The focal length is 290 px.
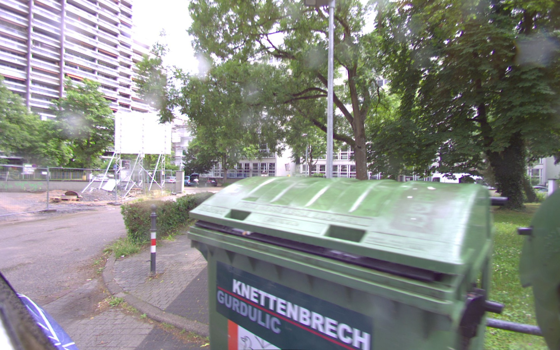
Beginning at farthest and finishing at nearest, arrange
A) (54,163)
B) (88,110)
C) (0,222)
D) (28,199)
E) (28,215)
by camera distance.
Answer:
1. (54,163)
2. (88,110)
3. (28,199)
4. (28,215)
5. (0,222)

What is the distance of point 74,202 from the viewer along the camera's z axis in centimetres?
1710

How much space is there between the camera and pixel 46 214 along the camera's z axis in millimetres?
13103

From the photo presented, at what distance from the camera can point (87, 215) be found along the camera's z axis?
12890mm

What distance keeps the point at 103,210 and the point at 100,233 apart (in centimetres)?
832

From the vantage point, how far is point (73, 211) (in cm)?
1482

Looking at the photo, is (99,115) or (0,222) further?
(99,115)

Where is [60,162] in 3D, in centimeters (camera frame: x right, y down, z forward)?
(-4237, -232, 5732)

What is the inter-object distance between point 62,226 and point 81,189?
19.1 m

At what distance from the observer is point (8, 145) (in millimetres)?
30489

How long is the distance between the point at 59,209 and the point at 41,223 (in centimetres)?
577

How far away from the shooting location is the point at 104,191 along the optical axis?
2266 cm

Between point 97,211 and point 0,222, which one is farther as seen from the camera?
point 97,211

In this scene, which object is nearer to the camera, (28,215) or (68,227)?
(68,227)

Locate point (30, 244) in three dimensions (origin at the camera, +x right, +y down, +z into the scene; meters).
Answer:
(-5.78, 1.62, 6.88)

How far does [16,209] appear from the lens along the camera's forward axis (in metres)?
15.5

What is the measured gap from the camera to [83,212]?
1424cm

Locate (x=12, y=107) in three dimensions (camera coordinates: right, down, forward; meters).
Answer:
(-31.32, -7.73, 34.62)

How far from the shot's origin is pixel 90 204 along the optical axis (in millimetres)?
17845

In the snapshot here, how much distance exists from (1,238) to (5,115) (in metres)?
33.8

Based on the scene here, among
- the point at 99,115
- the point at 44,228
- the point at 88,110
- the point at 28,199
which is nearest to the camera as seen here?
the point at 44,228

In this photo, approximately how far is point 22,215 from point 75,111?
21.5 meters

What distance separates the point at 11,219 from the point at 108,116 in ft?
68.0
